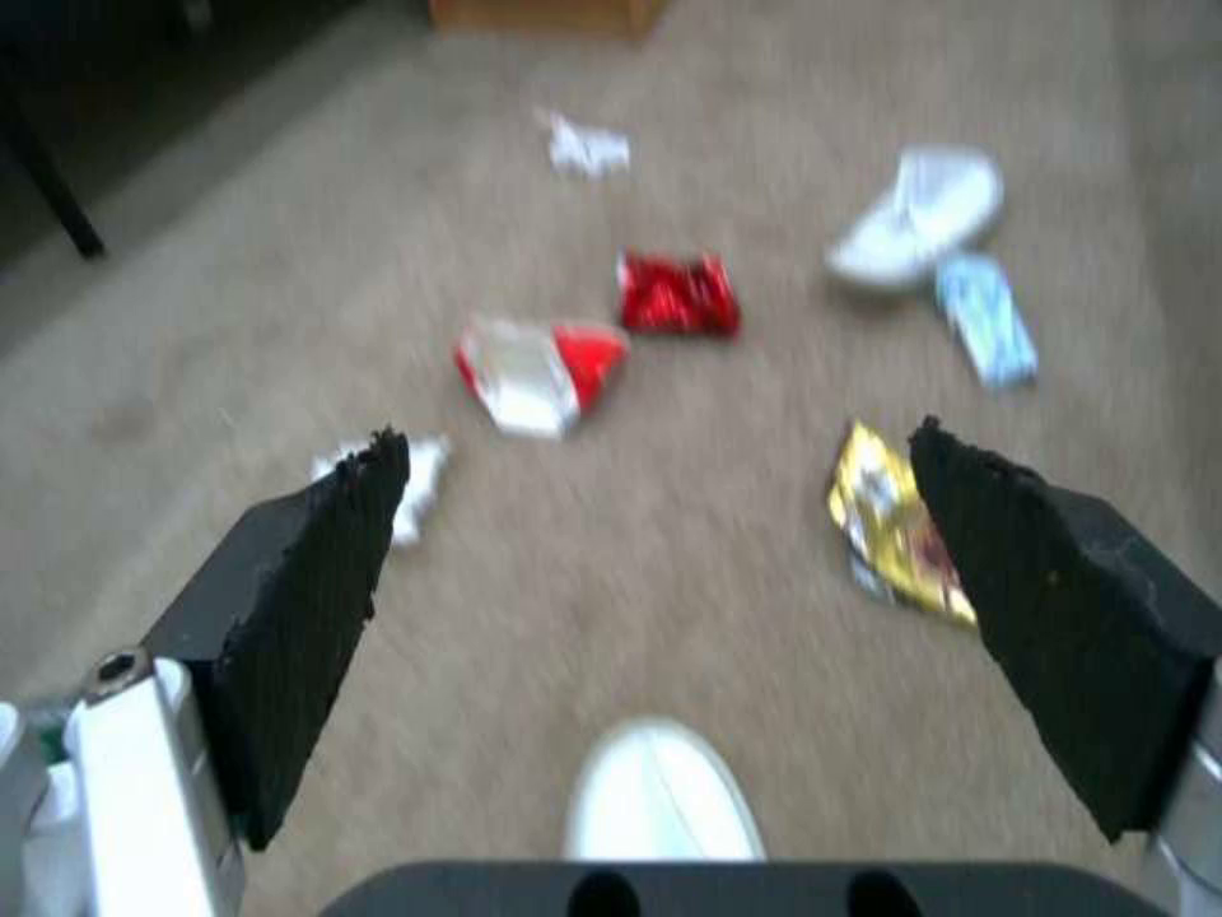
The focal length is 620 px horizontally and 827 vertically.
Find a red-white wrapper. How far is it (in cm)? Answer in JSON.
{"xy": [535, 371], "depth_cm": 52.3}
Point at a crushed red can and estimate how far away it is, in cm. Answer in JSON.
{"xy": [677, 294], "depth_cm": 57.3}
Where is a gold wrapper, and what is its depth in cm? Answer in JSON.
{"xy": [890, 529], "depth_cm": 42.4}
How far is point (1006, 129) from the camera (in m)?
0.75
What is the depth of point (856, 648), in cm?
40.7
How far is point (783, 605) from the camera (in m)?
0.43
